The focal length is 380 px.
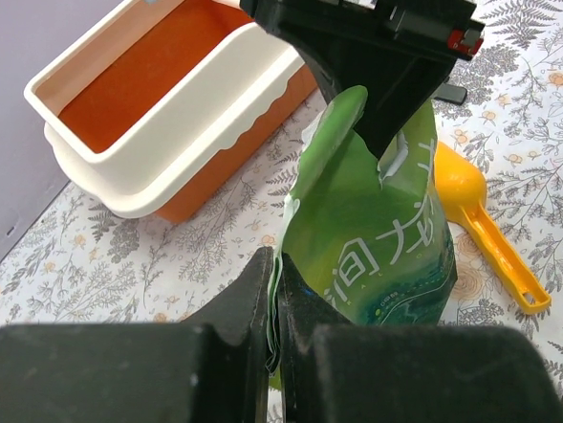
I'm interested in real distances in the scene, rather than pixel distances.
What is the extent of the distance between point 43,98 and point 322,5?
1.618ft

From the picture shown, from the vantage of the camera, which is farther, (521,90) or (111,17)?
(111,17)

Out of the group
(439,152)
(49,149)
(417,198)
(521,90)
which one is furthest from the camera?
(49,149)

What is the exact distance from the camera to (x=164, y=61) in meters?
0.605

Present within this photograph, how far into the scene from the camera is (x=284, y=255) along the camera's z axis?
0.132 meters

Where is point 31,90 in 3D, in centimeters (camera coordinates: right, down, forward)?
(-32.2, -15.5, 47.4)

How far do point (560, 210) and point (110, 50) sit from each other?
60.6 centimetres

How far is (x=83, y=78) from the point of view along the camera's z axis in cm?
53.4

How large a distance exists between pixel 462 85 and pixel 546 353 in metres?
0.335

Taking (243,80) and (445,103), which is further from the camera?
(445,103)

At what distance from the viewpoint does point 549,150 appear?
1.375 ft

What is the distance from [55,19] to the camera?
55.7 cm

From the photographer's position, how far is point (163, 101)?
0.383m

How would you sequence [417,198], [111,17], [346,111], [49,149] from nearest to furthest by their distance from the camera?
[346,111], [417,198], [111,17], [49,149]

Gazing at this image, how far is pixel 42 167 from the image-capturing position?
618 millimetres

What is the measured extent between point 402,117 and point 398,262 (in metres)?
0.091

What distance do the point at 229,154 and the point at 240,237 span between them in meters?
0.108

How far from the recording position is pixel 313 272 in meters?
0.184

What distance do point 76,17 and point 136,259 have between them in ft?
1.290

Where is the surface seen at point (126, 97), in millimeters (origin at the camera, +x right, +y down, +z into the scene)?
(-245, -181, 589)

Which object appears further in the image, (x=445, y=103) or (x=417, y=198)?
(x=445, y=103)

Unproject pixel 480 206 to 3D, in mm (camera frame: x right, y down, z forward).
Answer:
(206, -5, 388)

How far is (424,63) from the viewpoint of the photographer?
7.25 inches
